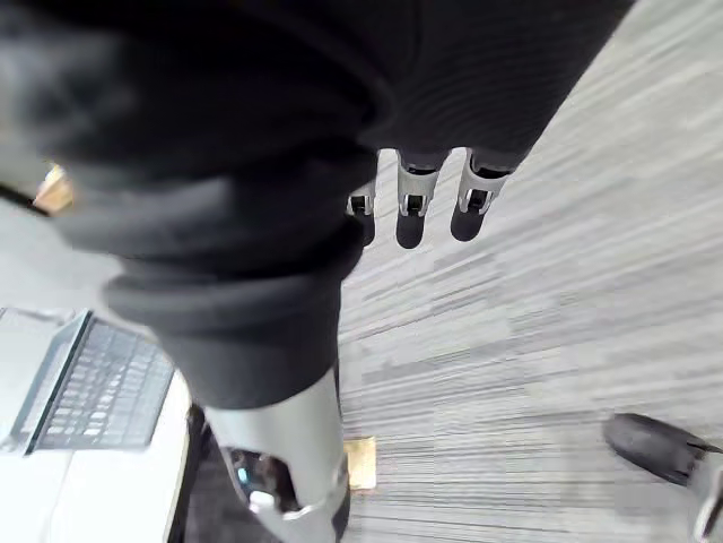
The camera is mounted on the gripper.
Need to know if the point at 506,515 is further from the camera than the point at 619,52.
No.

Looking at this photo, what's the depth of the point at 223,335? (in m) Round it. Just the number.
0.06

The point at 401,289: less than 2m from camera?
Yes.

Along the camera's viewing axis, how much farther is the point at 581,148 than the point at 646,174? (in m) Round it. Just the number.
0.09

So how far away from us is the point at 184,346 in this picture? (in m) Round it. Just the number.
0.07

